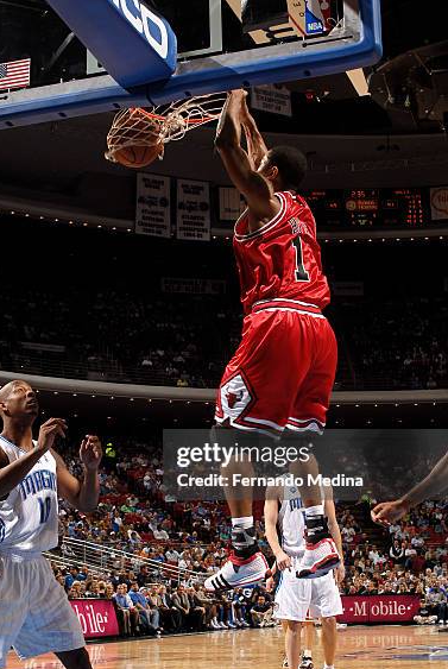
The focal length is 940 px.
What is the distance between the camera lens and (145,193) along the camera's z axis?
27.2 meters

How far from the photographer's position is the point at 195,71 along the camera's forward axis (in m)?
4.74

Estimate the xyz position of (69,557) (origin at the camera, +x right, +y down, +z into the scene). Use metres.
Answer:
(-3.17, 4.59, 19.31)

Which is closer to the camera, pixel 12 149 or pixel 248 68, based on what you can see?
pixel 248 68

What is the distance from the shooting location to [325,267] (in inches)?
1226

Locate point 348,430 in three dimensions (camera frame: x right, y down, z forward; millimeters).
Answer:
(3979, 3070, 30063)

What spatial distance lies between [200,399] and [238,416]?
72.3ft

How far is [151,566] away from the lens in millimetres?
19523

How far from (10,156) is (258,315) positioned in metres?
23.4

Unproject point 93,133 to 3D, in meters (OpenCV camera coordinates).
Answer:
(-3.52, -5.40, 25.39)

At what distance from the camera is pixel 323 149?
27464mm

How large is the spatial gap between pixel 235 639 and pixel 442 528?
9587 millimetres

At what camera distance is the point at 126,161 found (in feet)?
17.3

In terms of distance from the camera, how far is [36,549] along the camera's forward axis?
214 inches

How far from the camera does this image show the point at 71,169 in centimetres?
2780

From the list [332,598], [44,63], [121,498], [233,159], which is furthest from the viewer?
[121,498]

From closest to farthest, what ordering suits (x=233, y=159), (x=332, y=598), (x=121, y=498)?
1. (x=233, y=159)
2. (x=332, y=598)
3. (x=121, y=498)

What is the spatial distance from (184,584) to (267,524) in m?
11.9

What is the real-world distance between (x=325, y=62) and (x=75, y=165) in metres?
23.9

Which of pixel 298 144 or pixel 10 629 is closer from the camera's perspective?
pixel 10 629

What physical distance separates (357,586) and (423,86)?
11054 millimetres

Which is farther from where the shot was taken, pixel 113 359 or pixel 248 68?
pixel 113 359

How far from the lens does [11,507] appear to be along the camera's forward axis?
5412 millimetres
